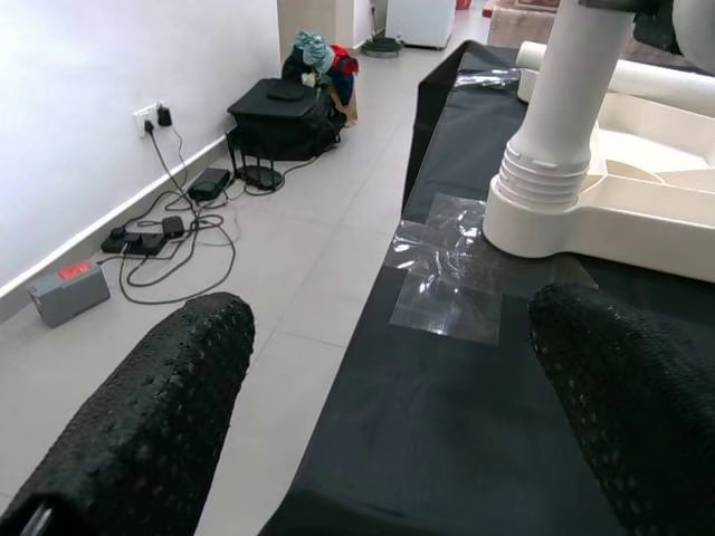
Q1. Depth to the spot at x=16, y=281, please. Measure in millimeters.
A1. From the lens, the spot at x=16, y=281 is about 1155 mm away.

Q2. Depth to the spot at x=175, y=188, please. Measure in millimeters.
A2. From the lens, the spot at x=175, y=188 is about 1647 mm away.

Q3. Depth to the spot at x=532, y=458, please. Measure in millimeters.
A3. From the lens, the spot at x=532, y=458 is about 176 mm away.

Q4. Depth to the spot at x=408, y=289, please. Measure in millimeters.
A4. From the lens, the spot at x=408, y=289 is about 263 mm away.

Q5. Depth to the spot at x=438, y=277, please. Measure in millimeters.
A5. From the lens, the spot at x=438, y=277 is about 272 mm away.

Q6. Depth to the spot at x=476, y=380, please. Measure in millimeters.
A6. From the lens, the spot at x=476, y=380 is about 209 mm away.

